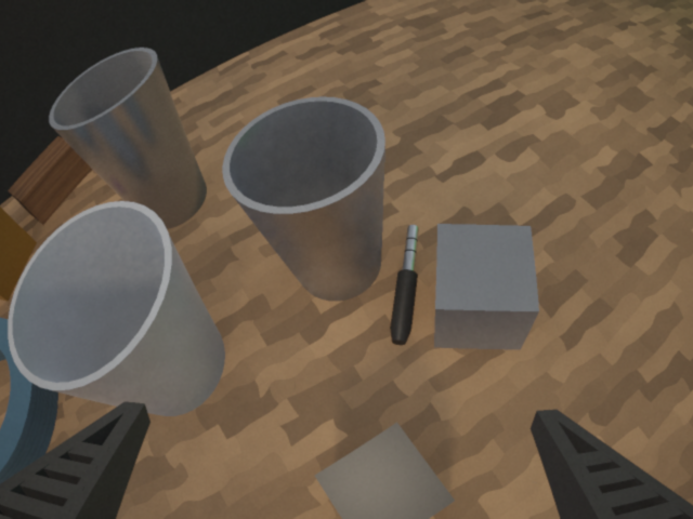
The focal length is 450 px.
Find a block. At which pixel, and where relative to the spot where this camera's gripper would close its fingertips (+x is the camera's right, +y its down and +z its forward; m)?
[484, 287], offset (0.057, -0.022, 0.092)

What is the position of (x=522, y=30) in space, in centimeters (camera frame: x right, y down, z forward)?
(15.5, -20.3, 34.6)

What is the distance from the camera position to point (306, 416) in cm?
20.2

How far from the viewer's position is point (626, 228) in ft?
0.743

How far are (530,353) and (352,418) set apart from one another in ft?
0.292

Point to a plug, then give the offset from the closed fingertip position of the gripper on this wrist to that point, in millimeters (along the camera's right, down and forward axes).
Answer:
(405, 291), offset (30, -17, 133)

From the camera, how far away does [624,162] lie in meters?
0.252

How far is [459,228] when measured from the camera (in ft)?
0.638

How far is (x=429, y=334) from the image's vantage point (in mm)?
215

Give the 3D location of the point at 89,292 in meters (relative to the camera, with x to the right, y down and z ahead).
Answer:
(-0.128, 0.016, 0.202)

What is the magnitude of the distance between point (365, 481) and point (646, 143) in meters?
0.277

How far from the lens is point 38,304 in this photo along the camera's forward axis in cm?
17.4

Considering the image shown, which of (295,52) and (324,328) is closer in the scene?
(324,328)

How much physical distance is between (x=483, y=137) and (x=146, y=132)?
20.4 centimetres

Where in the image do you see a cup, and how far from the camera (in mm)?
(308, 171), 219 mm

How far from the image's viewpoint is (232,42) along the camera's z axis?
0.623 meters

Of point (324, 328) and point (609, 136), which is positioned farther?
point (609, 136)

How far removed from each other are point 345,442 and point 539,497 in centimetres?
9.0

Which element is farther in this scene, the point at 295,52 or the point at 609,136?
the point at 295,52

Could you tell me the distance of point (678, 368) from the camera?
179 mm

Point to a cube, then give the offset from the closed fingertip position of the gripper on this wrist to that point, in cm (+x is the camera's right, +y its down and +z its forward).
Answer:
[384, 481], offset (1.5, 4.6, 6.3)
